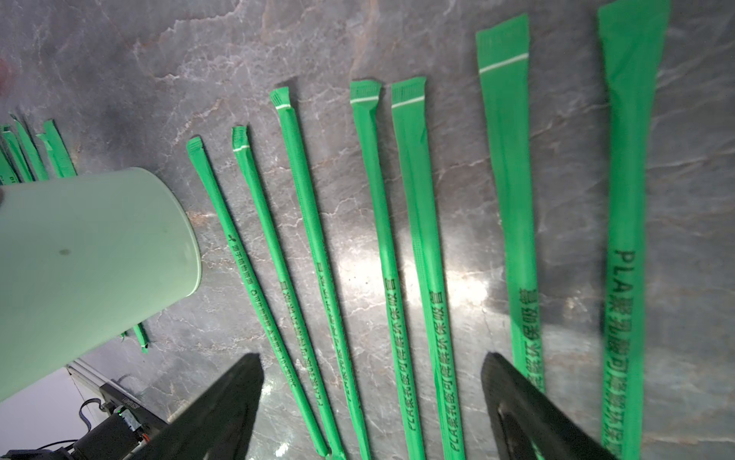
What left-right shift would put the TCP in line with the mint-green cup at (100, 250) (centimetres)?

My estimate is 15.5 centimetres left.

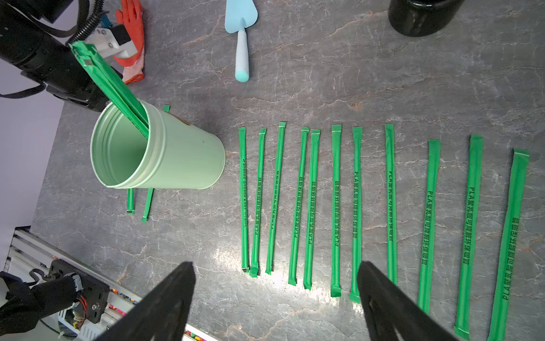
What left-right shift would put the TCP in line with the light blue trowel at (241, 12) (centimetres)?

My estimate is 6.9 centimetres left.

